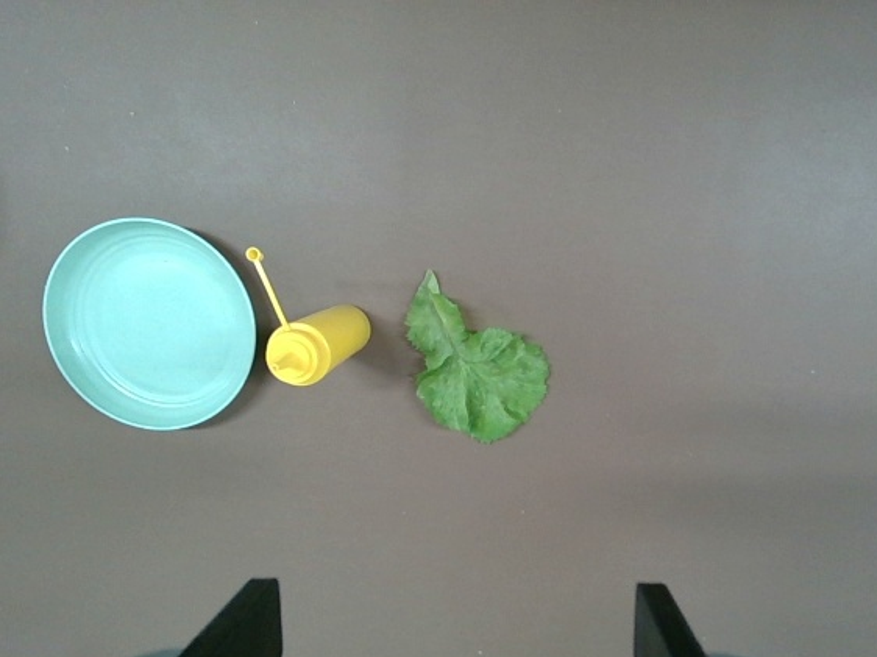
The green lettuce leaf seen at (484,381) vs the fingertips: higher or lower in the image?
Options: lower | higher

higher

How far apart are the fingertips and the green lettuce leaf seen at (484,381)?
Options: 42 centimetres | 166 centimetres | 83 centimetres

42 centimetres

